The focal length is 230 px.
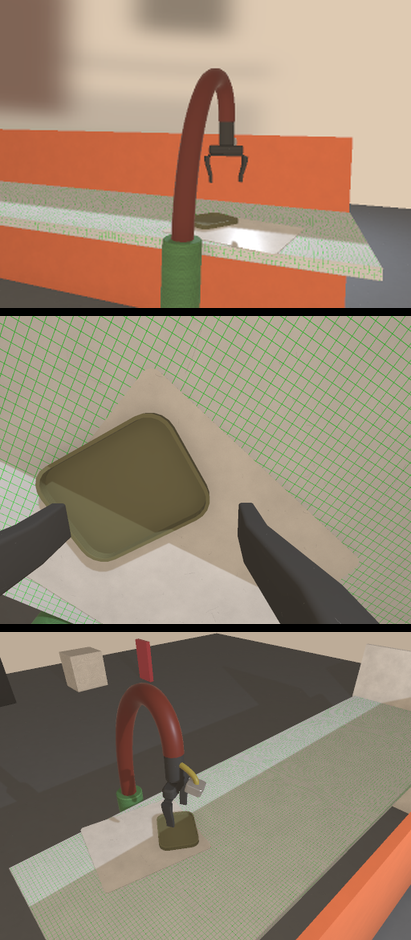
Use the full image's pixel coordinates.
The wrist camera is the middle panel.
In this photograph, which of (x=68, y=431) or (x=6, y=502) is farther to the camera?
(x=6, y=502)

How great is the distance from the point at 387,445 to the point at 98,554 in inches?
12.74

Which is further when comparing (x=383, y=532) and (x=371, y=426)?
(x=383, y=532)

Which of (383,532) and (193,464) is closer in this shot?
(193,464)

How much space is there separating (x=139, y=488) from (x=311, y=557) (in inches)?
8.24

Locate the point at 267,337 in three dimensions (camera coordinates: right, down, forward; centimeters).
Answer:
(5.5, -11.7, 20.7)

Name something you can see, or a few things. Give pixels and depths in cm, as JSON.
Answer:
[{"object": "tray", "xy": [126, 487], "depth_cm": 24.0}]

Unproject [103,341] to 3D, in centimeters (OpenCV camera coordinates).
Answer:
(-9.0, -11.4, 20.6)

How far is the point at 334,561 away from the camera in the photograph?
0.888 feet

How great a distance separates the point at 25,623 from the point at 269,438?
141.6cm

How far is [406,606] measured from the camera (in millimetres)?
292

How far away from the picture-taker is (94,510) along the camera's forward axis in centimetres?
24.7

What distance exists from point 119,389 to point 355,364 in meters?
0.219

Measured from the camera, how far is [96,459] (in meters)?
0.231

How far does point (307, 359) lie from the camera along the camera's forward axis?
212mm

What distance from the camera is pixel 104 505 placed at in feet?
0.804

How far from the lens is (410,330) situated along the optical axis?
0.206 m

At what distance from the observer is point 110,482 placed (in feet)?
0.781
